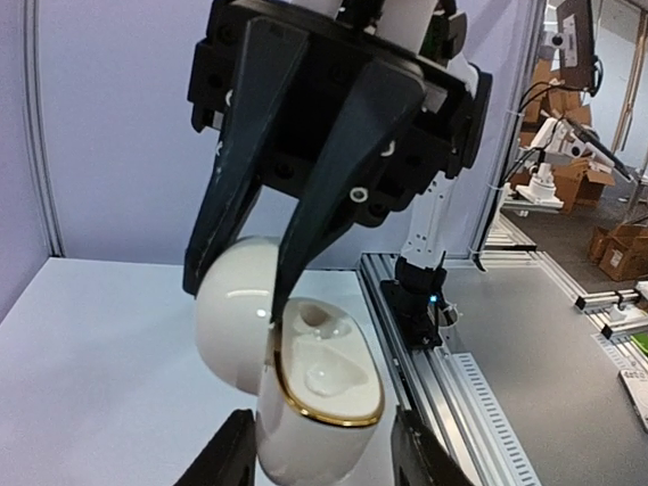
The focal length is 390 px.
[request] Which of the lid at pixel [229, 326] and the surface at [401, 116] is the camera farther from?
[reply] surface at [401, 116]
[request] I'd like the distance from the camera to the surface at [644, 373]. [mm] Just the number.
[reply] 590
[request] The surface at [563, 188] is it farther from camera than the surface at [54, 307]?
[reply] Yes.
